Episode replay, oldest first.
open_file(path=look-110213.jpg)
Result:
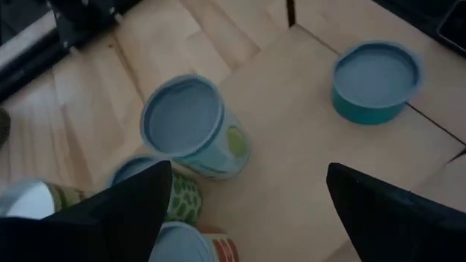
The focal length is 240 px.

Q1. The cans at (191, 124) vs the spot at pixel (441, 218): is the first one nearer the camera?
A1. no

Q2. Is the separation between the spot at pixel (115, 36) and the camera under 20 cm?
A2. no

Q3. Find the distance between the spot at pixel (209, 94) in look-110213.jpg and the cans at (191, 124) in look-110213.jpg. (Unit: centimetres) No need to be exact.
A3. Roughly 3 cm in a straight line.

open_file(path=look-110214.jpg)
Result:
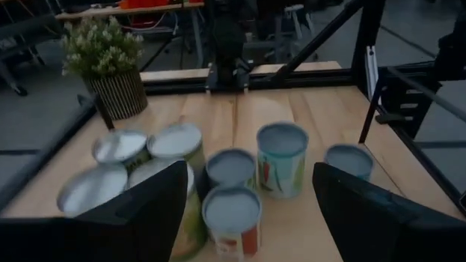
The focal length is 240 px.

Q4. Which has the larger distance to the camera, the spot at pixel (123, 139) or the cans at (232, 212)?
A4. Farther: the spot at pixel (123, 139)

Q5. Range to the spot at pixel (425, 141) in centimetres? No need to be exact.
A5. Close to 151 cm.

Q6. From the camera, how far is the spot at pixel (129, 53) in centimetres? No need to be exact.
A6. The depth is 57 cm.

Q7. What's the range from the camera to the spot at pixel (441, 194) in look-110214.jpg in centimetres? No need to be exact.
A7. That's 37 cm.

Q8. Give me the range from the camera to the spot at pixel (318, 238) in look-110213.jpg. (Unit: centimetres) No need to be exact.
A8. Around 20 cm.

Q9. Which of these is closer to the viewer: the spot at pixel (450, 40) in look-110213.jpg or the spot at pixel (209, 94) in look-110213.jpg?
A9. That's the spot at pixel (209, 94) in look-110213.jpg.

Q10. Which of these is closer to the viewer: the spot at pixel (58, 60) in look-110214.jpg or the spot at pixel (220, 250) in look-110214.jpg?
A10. The spot at pixel (220, 250) in look-110214.jpg is nearer the lens.

